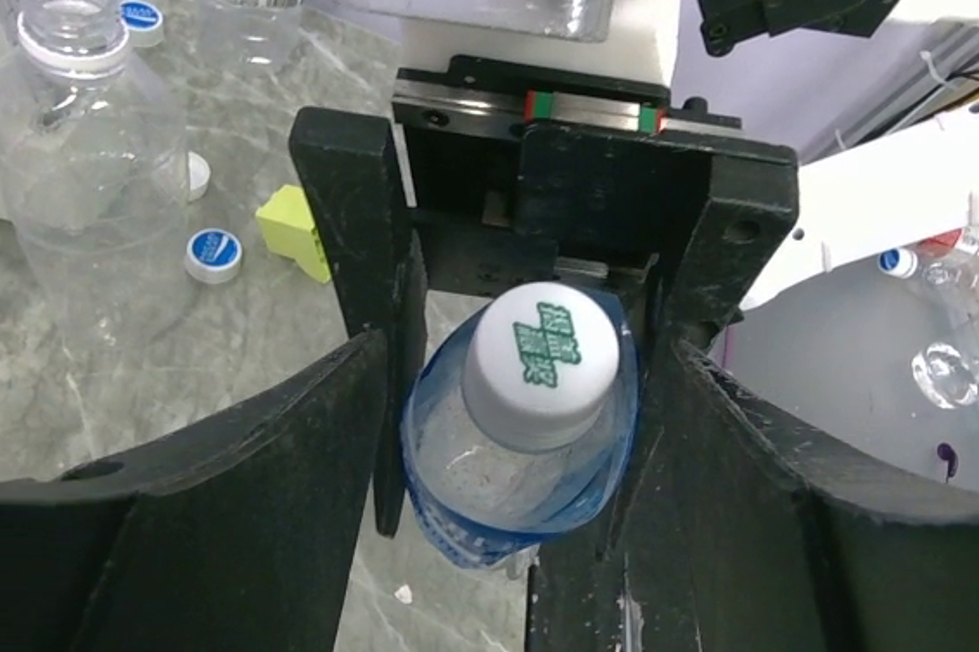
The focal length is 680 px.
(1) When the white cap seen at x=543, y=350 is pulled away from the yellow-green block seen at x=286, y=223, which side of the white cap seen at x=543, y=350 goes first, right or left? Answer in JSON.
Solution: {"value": "right"}
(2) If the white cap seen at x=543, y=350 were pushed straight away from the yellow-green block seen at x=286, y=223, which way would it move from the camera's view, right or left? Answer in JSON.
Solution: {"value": "right"}
